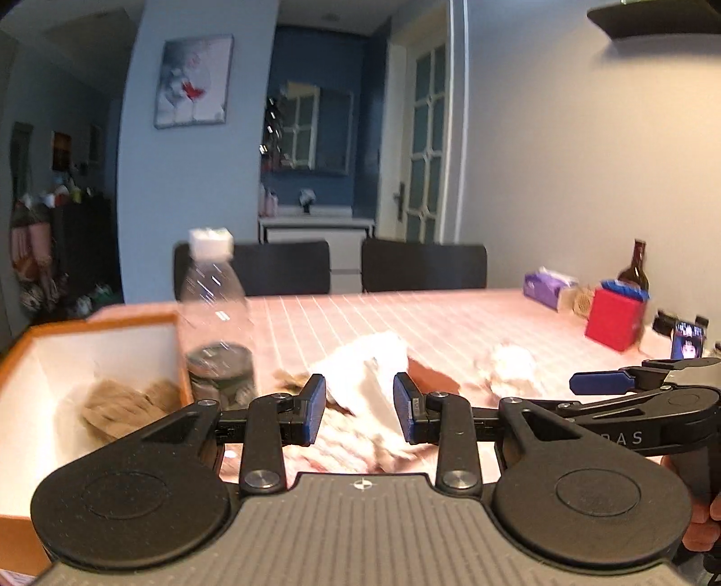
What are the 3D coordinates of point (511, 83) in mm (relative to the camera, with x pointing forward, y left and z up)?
(1013, -548, 831)

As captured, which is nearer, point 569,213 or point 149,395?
point 149,395

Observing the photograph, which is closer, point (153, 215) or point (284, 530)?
point (284, 530)

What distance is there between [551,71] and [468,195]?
0.66 metres

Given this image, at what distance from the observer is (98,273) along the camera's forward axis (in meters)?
2.49

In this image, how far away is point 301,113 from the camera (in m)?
2.28

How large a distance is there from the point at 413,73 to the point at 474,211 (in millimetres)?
1242

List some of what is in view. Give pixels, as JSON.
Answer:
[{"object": "orange cardboard box", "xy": [90, 325]}]

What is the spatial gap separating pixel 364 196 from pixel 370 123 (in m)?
0.56

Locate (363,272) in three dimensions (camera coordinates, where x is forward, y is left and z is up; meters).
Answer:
(0.972, 0.015, 0.081)

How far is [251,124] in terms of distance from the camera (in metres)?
1.69

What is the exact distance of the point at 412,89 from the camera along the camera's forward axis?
1889mm

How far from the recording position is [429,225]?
1.83 m

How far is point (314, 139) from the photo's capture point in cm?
239.2

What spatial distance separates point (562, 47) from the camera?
2.446ft

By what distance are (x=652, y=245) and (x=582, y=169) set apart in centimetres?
32.6

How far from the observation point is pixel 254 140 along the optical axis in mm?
1735

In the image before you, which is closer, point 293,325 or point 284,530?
point 284,530
